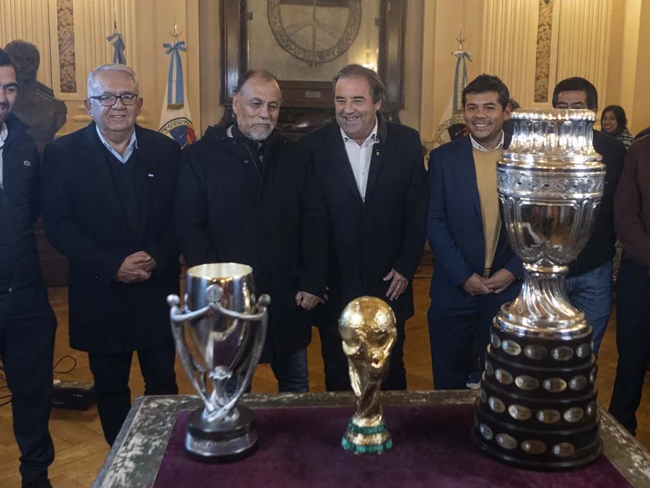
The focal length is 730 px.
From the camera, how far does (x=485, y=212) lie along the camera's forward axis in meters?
2.60

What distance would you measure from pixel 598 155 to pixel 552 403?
478 millimetres

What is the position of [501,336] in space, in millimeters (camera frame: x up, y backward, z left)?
(-180, -1424, -344)

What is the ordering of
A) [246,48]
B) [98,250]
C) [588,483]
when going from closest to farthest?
[588,483], [98,250], [246,48]

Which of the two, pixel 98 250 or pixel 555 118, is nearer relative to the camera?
pixel 555 118

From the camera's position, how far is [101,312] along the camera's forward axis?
246 cm

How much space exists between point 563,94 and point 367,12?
4.16m

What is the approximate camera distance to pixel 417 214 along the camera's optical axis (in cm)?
273

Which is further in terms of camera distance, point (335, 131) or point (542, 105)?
point (542, 105)

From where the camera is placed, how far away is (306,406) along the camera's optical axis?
5.46ft

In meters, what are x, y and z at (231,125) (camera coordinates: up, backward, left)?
(0.41, -2.52, 0.32)

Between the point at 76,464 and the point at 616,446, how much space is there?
80.5 inches

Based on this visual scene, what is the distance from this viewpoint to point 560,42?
23.8ft

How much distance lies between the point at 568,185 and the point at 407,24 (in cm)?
609

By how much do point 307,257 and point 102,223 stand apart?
0.70 metres

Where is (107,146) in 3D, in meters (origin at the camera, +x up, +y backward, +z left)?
(0.33, -2.46, 0.73)

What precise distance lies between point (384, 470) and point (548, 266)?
507 mm

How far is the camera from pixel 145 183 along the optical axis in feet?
8.12

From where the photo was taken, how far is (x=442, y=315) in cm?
268

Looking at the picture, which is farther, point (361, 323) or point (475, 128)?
point (475, 128)

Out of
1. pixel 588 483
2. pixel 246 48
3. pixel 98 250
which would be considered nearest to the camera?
pixel 588 483

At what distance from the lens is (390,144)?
2.71m

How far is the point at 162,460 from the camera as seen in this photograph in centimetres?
140
